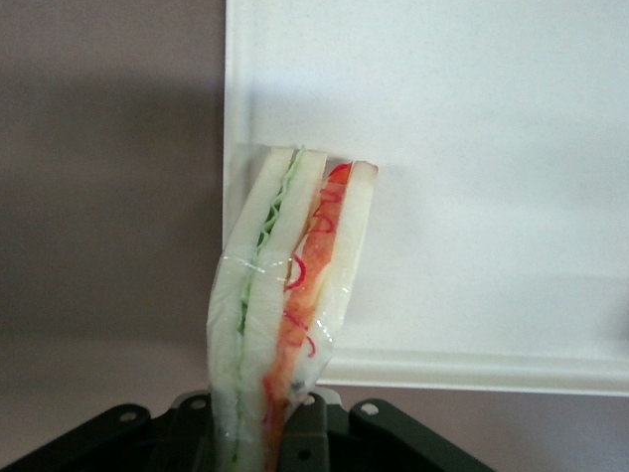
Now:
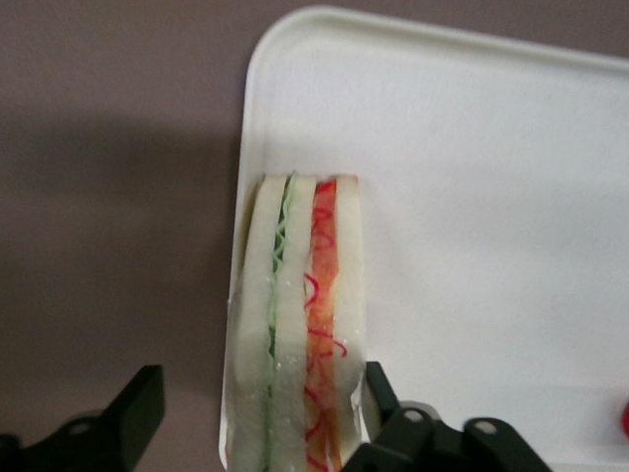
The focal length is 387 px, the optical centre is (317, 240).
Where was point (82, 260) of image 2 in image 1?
[67, 137]
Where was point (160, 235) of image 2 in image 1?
[146, 106]
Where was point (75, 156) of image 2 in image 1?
[42, 11]
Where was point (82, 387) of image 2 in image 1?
[83, 275]
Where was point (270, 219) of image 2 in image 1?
moved
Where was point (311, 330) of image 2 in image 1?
moved
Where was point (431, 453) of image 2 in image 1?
on the gripper
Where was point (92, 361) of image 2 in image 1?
[90, 248]
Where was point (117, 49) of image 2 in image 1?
out of view
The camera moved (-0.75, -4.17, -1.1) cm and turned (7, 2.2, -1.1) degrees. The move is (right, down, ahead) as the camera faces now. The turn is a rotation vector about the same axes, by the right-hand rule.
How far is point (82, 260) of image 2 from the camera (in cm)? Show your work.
Match in image 1: (67, 137)
Lens distortion: small
With the camera's turn undone = (67, 137) rotated by (-7, -2.2, 1.1) degrees = (54, 179)
Disparity in y = 179 - 260 = -81 px
Pixels from centre = 179 - 240 = -61 px
Depth = (focal length · move down - pixels from centre · move ahead) / disparity = (387 · (-4.17) - (-61) · (-1.1)) / (-81) = (-1613.79 - 67.1) / (-81) = -1680.89 / (-81) = 20.8 cm
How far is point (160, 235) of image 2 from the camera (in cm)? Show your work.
Match in image 1: (146, 106)
Lens distortion: small
With the camera's turn undone = (146, 106) rotated by (-7, -2.2, 1.1) degrees = (136, 152)
Disparity in y = 152 - 235 = -83 px
Pixels from centre = 152 - 240 = -88 px
Depth = (focal length · move down - pixels from centre · move ahead) / disparity = (387 · (-4.17) - (-88) · (-1.1)) / (-83) = (-1613.79 - 96.8) / (-83) = -1710.59 / (-83) = 20.6 cm
